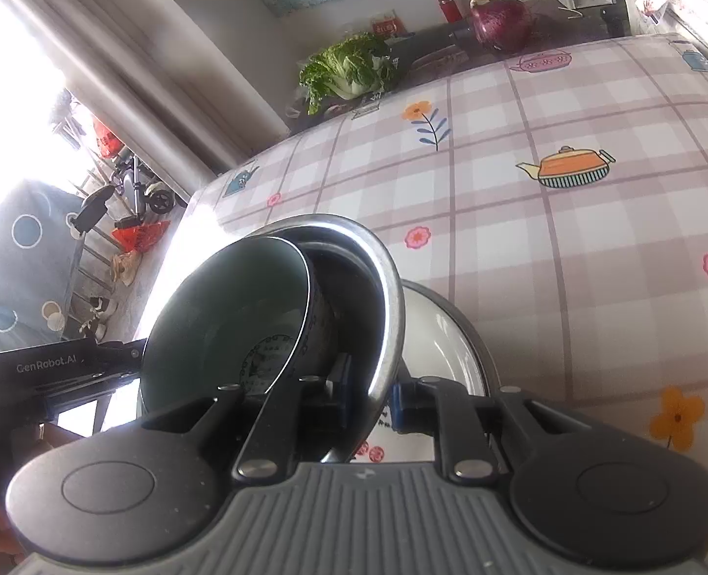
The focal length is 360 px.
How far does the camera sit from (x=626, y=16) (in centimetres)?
41.1

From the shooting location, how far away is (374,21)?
5.151 feet

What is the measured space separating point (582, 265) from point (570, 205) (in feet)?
0.17

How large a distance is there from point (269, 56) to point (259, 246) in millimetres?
1834

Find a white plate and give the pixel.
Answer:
[439, 340]

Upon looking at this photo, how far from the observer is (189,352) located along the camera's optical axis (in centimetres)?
18.4

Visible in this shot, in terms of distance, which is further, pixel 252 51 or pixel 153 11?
pixel 252 51

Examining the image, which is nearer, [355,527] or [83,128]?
[355,527]

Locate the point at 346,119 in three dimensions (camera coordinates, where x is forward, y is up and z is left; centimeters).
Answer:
(44.3, 21.9, 1.0)

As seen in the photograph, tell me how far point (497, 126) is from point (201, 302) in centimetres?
28.5

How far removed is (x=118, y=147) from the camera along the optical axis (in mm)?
1663

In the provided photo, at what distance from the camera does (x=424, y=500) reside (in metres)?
0.05

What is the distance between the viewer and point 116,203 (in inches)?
74.26

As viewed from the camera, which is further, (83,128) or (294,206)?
(83,128)

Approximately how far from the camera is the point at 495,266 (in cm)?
23.1

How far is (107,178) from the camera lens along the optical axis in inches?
76.60

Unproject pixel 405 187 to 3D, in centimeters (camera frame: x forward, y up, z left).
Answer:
(31.6, 8.9, -4.6)

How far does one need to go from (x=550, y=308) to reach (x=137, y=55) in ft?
5.58

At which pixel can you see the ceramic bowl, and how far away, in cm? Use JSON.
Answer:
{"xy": [224, 315], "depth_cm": 19.2}
